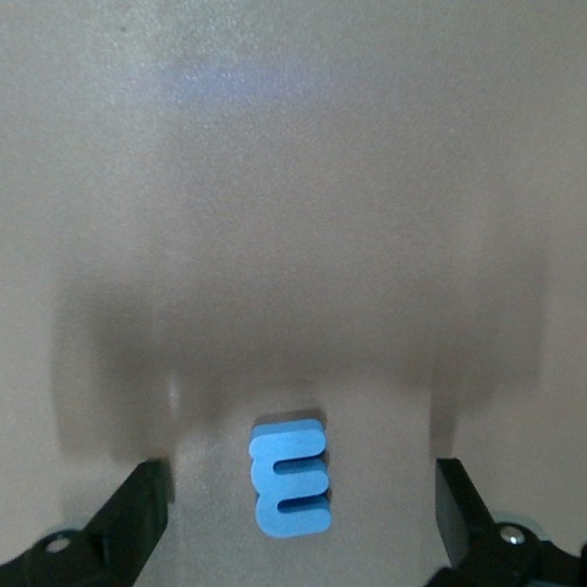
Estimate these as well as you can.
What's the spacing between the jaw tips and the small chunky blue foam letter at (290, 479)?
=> About 0.8 in
